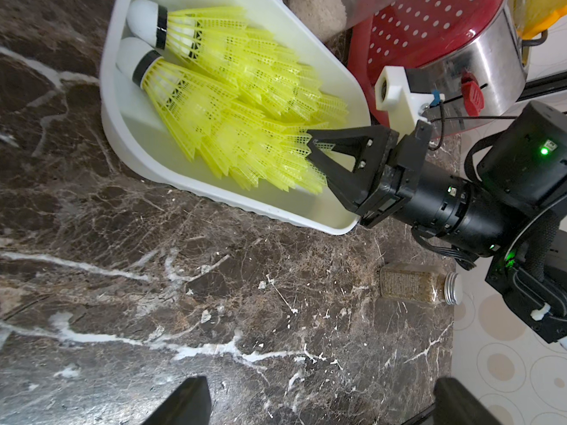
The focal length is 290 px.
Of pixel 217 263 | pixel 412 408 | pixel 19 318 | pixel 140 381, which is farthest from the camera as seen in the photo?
pixel 412 408

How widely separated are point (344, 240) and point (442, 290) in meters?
0.155

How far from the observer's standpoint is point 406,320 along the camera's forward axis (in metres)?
0.508

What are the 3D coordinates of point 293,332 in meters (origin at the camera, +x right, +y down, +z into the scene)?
(0.013, 0.129, 0.328)

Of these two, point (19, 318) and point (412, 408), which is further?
point (412, 408)

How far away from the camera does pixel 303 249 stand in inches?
13.52

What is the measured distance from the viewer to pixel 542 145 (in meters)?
0.192

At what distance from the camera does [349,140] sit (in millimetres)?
260

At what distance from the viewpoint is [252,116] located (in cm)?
24.3

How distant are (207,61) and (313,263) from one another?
22.5 centimetres

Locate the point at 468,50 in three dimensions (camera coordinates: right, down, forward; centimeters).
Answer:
(20.4, -16.6, 30.1)

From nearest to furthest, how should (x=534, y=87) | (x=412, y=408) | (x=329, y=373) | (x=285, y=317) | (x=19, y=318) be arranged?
(x=19, y=318) → (x=285, y=317) → (x=329, y=373) → (x=412, y=408) → (x=534, y=87)

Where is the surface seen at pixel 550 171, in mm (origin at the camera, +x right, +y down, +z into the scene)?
(199, -29, 193)

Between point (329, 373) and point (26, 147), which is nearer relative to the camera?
point (26, 147)

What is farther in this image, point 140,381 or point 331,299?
point 331,299

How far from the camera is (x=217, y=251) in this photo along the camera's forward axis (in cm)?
27.4

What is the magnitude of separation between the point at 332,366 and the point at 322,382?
23 millimetres

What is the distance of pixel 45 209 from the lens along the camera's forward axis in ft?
0.661

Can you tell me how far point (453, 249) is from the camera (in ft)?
0.854

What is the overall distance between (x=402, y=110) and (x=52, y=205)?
284 mm

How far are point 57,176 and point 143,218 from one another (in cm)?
5.5

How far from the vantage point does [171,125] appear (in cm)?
23.3

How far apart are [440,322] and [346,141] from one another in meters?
0.549
